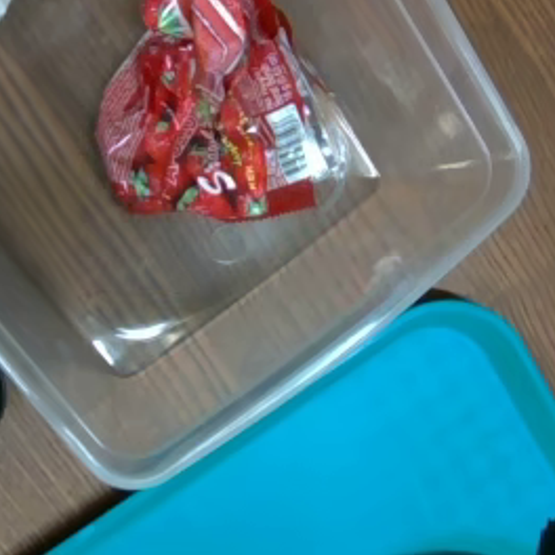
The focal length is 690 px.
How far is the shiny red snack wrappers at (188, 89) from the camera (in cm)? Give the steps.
Real span ≈ 9.1 cm
Edge pixels: (97, 129), (292, 44)
Span in pixels = √((292 − 97)² + (129 − 44)²) = 213 px
Depth = focal length × real span / span in pixels = 690 × 9.1 / 213 = 29.5 cm
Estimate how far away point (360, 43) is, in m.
0.281
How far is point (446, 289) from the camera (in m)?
0.345
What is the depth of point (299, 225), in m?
0.325
